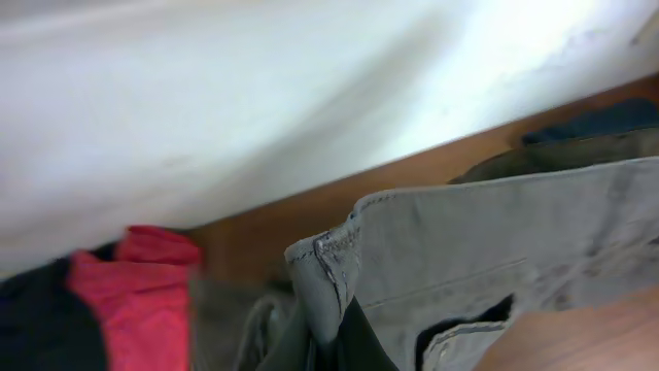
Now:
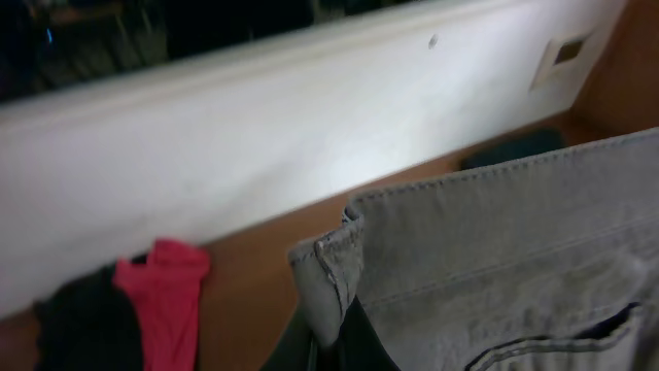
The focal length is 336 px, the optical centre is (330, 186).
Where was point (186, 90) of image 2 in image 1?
[160, 15]
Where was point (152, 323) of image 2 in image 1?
[124, 343]
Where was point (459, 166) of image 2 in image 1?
[520, 143]
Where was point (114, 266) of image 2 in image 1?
[70, 263]
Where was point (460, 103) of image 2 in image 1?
[542, 61]
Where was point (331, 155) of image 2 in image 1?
[367, 122]
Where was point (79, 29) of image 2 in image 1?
out of view
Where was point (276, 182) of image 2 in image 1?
[291, 157]
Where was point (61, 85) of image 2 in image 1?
out of view
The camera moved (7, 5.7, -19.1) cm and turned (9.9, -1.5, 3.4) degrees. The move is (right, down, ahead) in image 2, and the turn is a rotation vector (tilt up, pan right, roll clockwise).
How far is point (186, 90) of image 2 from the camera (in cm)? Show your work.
In image 1: (160, 15)
Lens distortion: small
With the camera's turn undone = (160, 15) rotated by (-9.9, 1.5, -3.4) degrees = (174, 93)
Shift in x = 174 - 186 = -12 px
Pixels from centre = 174 - 330 = -156 px
Depth = (focal length × move right - pixels from centre × move ahead) / shift = (336 × 7 - (-156) × (-19.1)) / (-12) = (2352 - 2979.6) / (-12) = -627.6 / (-12) = 52.3 cm
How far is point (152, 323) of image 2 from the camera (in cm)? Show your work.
In image 1: (124, 343)
Lens distortion: small
With the camera's turn undone = (124, 343) rotated by (-9.9, 1.5, -3.4) degrees = (127, 431)
Shift in y = 431 - 323 = 108 px
Pixels from centre = 431 - 186 = 245 px
Depth = (focal length × move down - pixels from centre × move ahead) / shift = (336 × 5.7 - 245 × (-19.1)) / 108 = (1915.2 - (-4679.5)) / 108 = 6594.7 / 108 = 61.1 cm
